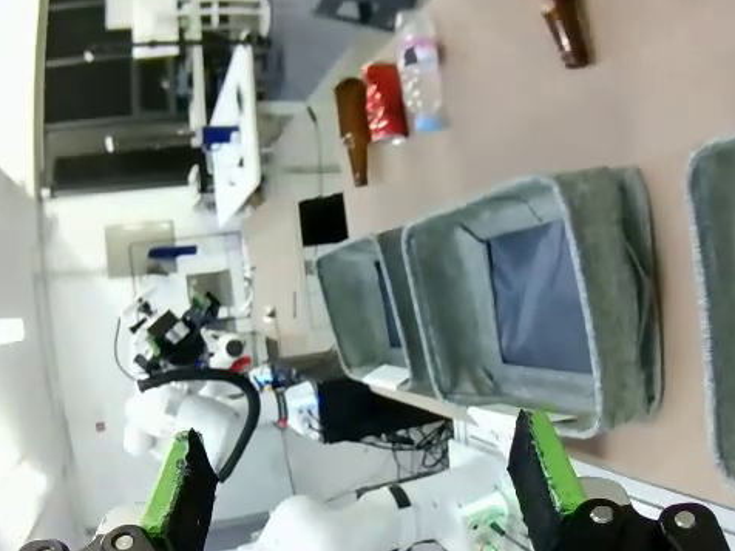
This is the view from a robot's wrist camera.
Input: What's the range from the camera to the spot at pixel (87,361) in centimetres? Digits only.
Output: 453
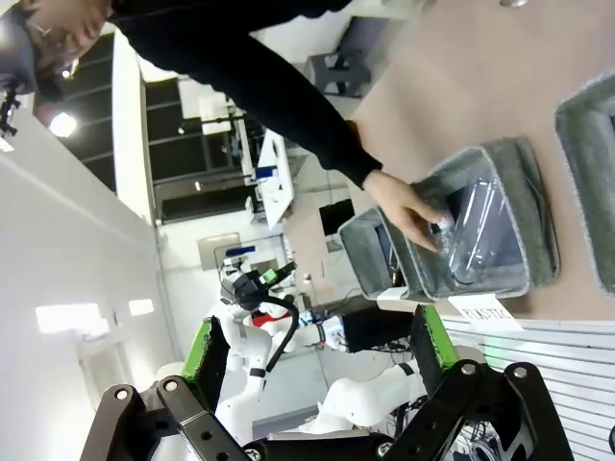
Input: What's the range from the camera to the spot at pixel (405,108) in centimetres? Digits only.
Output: 71
